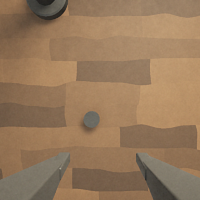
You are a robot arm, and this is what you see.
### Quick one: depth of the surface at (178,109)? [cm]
Roughly 35.2 cm from the viewpoint.

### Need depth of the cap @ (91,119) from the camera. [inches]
Estimated at 13.6 in.

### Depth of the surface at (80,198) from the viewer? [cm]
That's 36.7 cm.

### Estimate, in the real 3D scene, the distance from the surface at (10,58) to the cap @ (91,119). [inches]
I'd say 9.3 in.

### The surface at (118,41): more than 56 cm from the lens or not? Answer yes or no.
no

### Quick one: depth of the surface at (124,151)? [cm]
About 36.0 cm from the camera.

